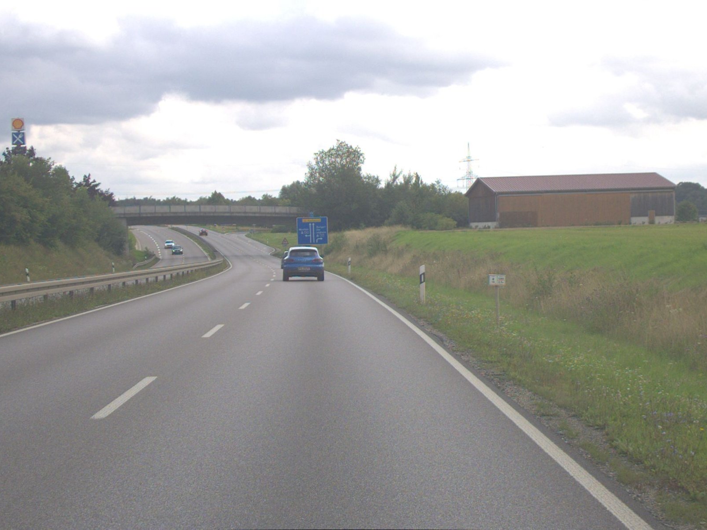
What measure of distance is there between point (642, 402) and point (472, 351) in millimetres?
7750

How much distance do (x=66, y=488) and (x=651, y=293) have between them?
21062 millimetres

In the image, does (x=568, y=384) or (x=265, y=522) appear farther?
(x=568, y=384)

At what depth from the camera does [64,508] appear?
8.72m

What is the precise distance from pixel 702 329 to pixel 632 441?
12.5m

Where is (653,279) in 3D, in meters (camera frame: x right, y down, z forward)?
(6.45, 0.31, 32.65)

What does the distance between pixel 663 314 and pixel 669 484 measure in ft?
60.3

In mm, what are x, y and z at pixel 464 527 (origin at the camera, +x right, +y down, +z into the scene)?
(595, 1404, 8160)

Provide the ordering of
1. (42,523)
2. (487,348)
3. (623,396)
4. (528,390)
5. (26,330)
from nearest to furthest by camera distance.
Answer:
1. (42,523)
2. (623,396)
3. (528,390)
4. (487,348)
5. (26,330)

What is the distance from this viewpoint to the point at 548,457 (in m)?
10.9

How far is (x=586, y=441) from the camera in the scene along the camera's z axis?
1195cm

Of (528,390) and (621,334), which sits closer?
(528,390)

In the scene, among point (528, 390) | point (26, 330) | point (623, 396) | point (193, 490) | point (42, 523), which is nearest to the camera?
point (42, 523)

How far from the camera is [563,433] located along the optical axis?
12.3m

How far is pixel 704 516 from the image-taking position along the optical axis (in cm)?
864

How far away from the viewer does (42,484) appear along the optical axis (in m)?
9.51

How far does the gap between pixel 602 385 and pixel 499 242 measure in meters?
57.0

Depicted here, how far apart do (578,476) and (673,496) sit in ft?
2.23

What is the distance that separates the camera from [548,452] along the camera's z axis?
11.1 meters

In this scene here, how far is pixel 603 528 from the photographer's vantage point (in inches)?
324

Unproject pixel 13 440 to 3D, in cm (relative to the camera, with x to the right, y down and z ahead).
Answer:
(-265, 136, 1177)

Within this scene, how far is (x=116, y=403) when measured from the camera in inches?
569

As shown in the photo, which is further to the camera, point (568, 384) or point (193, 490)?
point (568, 384)
